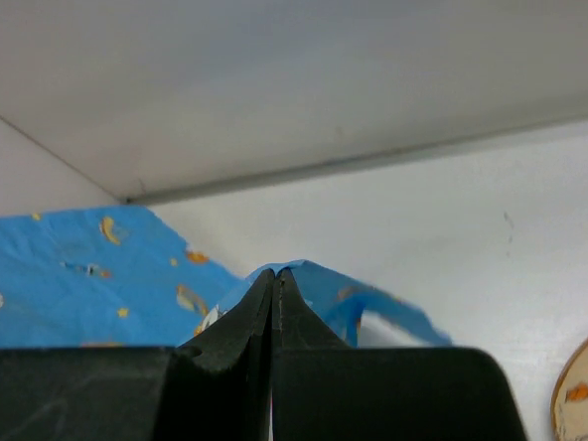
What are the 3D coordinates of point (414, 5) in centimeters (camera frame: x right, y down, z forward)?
(13.7, -24.4, 44.6)

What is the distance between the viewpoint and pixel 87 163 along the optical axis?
2.828 feet

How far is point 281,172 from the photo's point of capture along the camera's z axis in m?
0.735

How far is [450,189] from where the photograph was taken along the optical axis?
1.801 feet

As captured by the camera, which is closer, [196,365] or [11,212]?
[196,365]

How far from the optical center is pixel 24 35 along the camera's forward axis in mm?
588

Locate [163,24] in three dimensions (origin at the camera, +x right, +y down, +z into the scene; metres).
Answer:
(-0.177, -0.266, 0.529)

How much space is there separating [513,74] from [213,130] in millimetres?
465

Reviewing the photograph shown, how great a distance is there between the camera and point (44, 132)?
792mm

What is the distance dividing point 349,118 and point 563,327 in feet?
1.281

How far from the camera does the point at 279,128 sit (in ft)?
2.163

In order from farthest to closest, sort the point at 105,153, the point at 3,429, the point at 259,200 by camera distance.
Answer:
1. the point at 105,153
2. the point at 259,200
3. the point at 3,429

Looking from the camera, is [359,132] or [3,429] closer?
[3,429]

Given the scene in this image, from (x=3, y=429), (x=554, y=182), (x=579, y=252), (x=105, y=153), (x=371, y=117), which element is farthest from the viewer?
(x=105, y=153)

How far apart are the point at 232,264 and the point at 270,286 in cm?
55.3

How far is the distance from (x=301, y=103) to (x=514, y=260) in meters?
0.364

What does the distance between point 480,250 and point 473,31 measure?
260mm

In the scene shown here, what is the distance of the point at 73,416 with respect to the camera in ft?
0.098

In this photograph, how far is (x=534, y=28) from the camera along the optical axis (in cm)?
44.2

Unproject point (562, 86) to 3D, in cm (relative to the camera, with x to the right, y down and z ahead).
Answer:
(34.0, -16.9, 49.5)

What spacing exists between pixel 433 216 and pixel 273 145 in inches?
12.00

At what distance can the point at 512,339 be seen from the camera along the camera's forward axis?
0.415 metres
